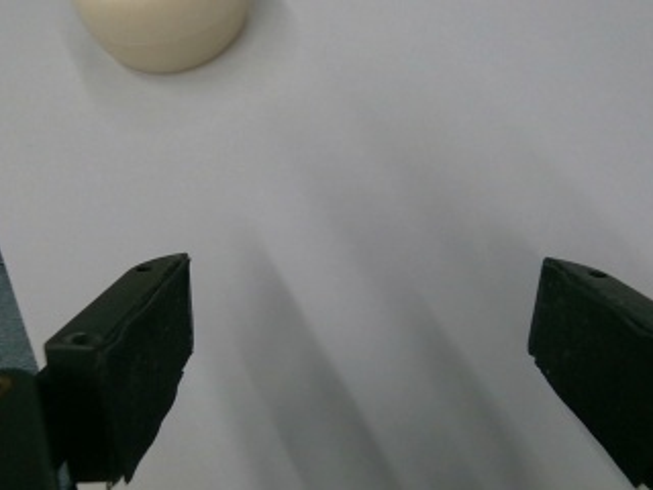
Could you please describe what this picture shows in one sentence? Two black gripper fingers are held above a plain white surface, with a smooth, rounded cream-coloured object partly visible at the top left.
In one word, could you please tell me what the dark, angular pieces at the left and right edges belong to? Gripper
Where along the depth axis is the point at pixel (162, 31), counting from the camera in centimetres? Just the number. 15.1
